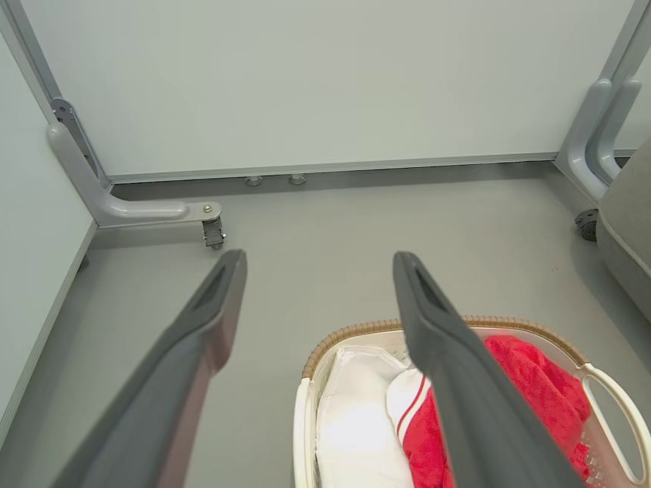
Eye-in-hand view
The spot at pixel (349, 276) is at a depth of 64cm.
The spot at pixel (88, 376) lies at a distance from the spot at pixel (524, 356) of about 56cm.
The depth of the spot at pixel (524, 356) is 38cm.
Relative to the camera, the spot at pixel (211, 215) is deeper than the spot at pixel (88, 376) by 13cm.
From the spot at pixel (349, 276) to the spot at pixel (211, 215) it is 27cm.
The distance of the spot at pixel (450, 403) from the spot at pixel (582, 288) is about 71cm.
